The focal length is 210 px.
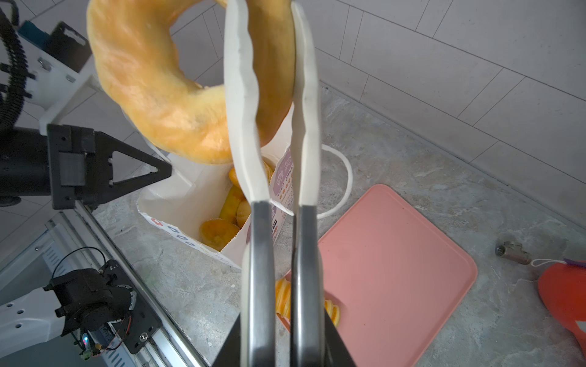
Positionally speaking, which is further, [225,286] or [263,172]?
[225,286]

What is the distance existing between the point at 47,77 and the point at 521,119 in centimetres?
72.8

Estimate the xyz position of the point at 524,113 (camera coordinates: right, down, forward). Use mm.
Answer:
(476, -157, 405)

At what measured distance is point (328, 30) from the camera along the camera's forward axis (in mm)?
550

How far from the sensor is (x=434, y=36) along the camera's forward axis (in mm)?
417

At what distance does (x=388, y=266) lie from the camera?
1.465 feet

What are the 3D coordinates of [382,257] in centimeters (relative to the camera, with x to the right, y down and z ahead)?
(22.2, 12.3, 45.4)

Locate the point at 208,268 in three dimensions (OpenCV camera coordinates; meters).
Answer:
(-0.170, 0.151, 0.480)

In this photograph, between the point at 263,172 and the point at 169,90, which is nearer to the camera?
the point at 263,172

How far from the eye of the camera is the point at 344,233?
1.568ft

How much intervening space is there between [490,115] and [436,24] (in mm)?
214

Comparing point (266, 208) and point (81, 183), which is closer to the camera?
point (266, 208)

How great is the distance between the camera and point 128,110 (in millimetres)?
102

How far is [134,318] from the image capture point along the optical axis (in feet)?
1.442

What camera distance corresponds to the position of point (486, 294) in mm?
421

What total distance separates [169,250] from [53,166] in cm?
35.7

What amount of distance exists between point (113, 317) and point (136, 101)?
49.3 cm

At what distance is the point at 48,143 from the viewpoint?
17.9 cm

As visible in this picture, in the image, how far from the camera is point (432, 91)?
1.600ft

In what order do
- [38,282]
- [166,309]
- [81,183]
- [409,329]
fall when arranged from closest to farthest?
[81,183] → [409,329] → [166,309] → [38,282]

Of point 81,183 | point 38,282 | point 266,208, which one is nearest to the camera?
point 266,208

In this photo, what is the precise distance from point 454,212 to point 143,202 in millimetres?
622

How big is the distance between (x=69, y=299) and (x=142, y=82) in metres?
0.417
